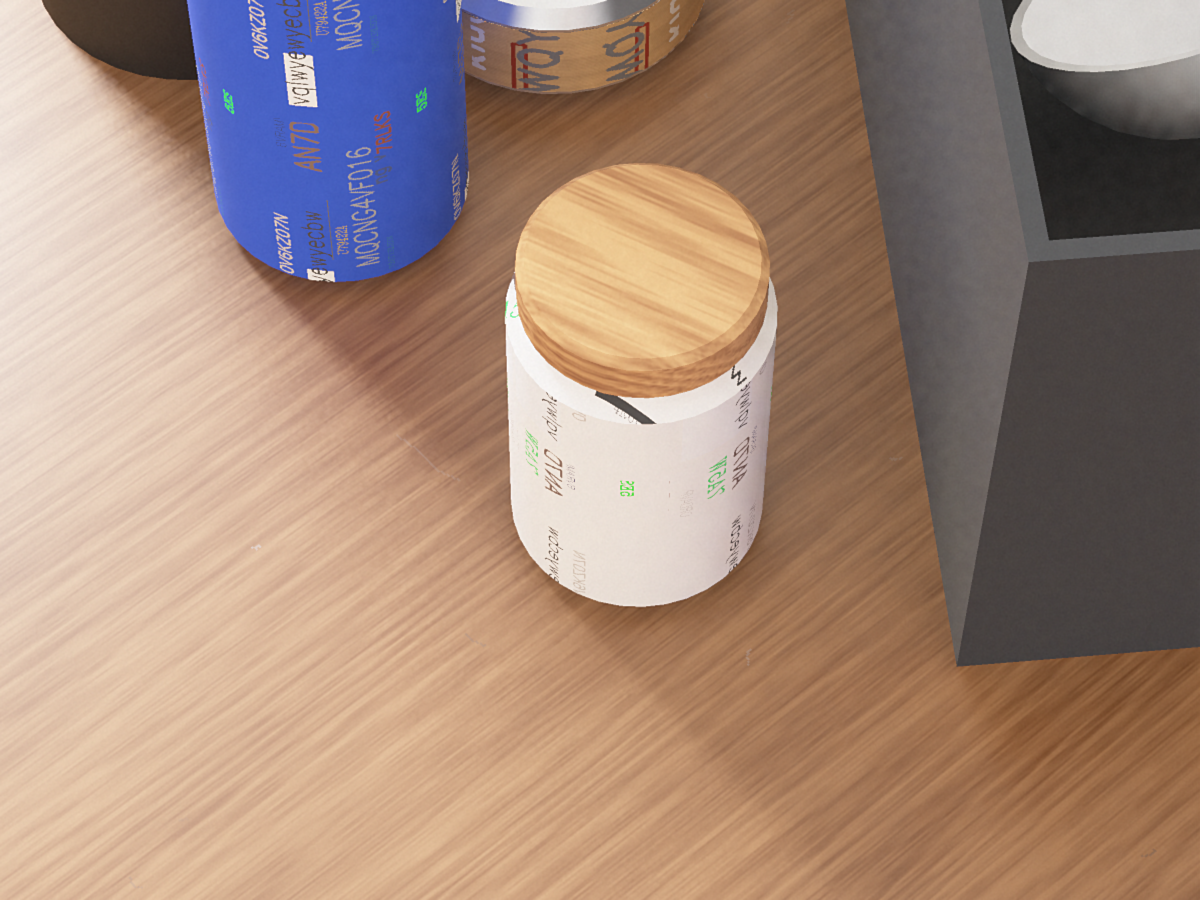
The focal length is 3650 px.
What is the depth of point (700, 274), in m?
0.820
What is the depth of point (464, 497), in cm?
91.5
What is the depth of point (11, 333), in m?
0.941
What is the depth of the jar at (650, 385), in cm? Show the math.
Actual span ≈ 6.1 cm
Edge pixels: (508, 385), (771, 385)
Apparent span = 771 - 508 = 263 px
Distance = focal length · actual span / apparent span = 3650 · 6.1 / 263 = 84.7 cm
